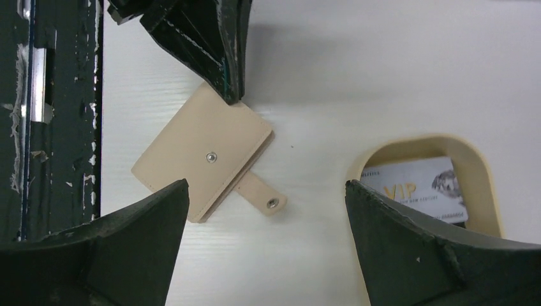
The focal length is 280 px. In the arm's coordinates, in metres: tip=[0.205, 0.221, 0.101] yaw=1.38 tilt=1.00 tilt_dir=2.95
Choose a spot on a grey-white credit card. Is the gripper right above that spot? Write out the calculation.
Grey-white credit card: pixel (415, 192)
Where the gripper would land: (266, 184)
Offset right in the picture ≈ 0.122 m
Offset up in the picture ≈ -0.006 m
Picture right, in the arm's axes = (cos(yaw), sin(yaw)) = (cos(1.38), sin(1.38)) = (0.190, 0.982)
Picture up, in the arm's axes = (-sin(yaw), cos(yaw)) = (-0.982, 0.190)
Move = offset right × picture right + offset up × picture up = 0.122 × (0.190, 0.982) + (-0.006) × (-0.982, 0.190) = (0.029, 0.119) m
Target = tip + move = (0.205, 0.221) + (0.029, 0.119) = (0.234, 0.340) m
Length of the move = √(0.029² + 0.119²) = 0.122 m
Lined up (within 0.02 m)? 0.122 ≥ 0.02, so no
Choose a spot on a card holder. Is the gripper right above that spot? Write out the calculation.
Card holder: pixel (205, 150)
Where the gripper would land: (266, 184)
Offset right in the picture ≈ -0.050 m
Offset up in the picture ≈ 0.028 m
Picture right, in the arm's axes = (cos(yaw), sin(yaw)) = (cos(1.38), sin(1.38)) = (0.190, 0.982)
Picture up, in the arm's axes = (-sin(yaw), cos(yaw)) = (-0.982, 0.190)
Move = offset right × picture right + offset up × picture up = -0.050 × (0.190, 0.982) + 0.028 × (-0.982, 0.190) = (-0.037, -0.044) m
Target = tip + move = (0.205, 0.221) + (-0.037, -0.044) = (0.168, 0.177) m
Length of the move = √((-0.037)² + (-0.044)²) = 0.057 m
Lined up (within 0.02 m)? 0.057 ≥ 0.02, so no
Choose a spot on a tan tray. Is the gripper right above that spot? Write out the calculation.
Tan tray: pixel (474, 160)
Where the gripper would land: (266, 184)
Offset right in the picture ≈ 0.158 m
Offset up in the picture ≈ 0.018 m
Picture right, in the arm's axes = (cos(yaw), sin(yaw)) = (cos(1.38), sin(1.38)) = (0.190, 0.982)
Picture up, in the arm's axes = (-sin(yaw), cos(yaw)) = (-0.982, 0.190)
Move = offset right × picture right + offset up × picture up = 0.158 × (0.190, 0.982) + 0.018 × (-0.982, 0.190) = (0.012, 0.159) m
Target = tip + move = (0.205, 0.221) + (0.012, 0.159) = (0.217, 0.380) m
Length of the move = √(0.012² + 0.159²) = 0.159 m
Lined up (within 0.02 m)? 0.159 ≥ 0.02, so no
